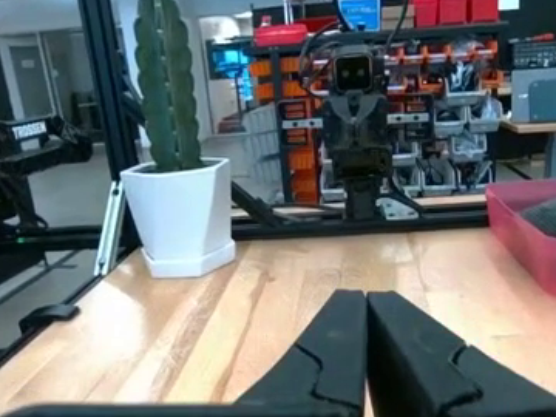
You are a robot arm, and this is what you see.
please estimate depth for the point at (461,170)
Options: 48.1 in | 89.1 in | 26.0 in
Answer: 89.1 in
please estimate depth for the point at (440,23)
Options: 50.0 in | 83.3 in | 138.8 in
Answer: 83.3 in
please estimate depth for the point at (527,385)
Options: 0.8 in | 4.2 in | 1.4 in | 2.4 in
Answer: 2.4 in
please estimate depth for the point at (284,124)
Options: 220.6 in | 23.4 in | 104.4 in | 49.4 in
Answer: 104.4 in
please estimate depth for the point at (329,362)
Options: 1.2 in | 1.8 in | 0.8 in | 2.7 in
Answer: 2.7 in
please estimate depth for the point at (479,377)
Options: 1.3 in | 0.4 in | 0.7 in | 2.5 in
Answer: 2.5 in
